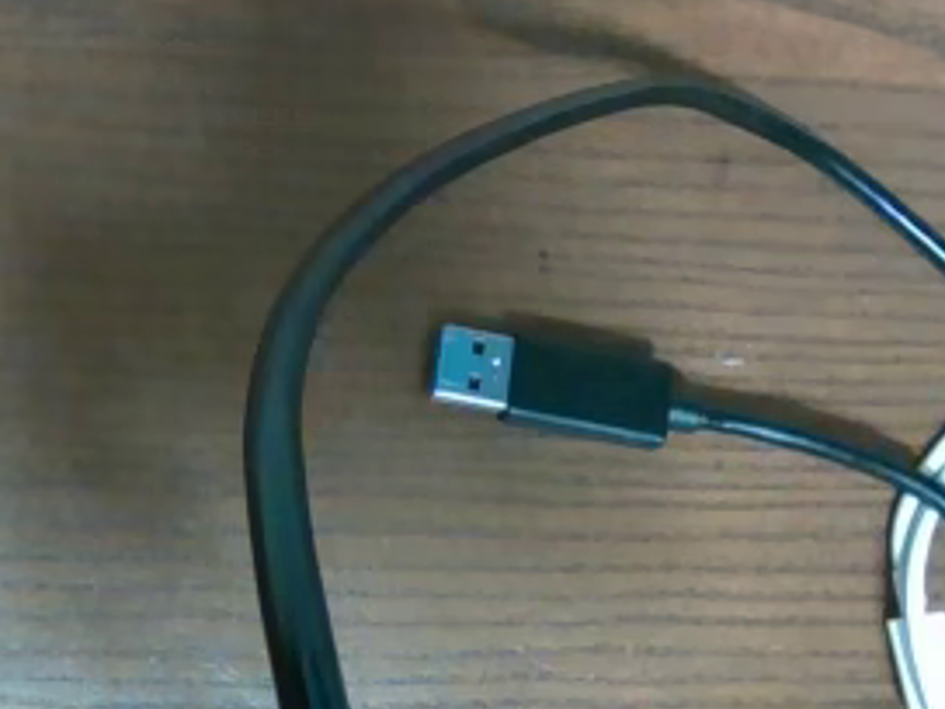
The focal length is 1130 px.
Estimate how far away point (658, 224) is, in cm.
19.5
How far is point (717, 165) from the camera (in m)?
0.20
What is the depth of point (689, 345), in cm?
19.4
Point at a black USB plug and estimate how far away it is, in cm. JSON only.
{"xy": [581, 390], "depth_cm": 18.6}
